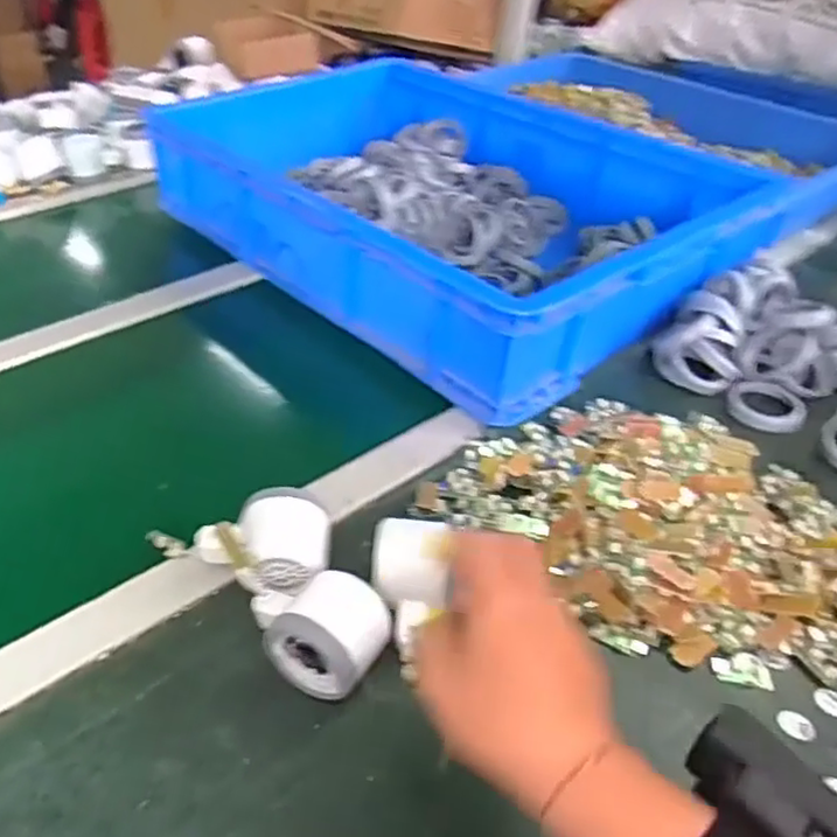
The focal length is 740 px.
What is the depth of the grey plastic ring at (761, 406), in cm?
65.2
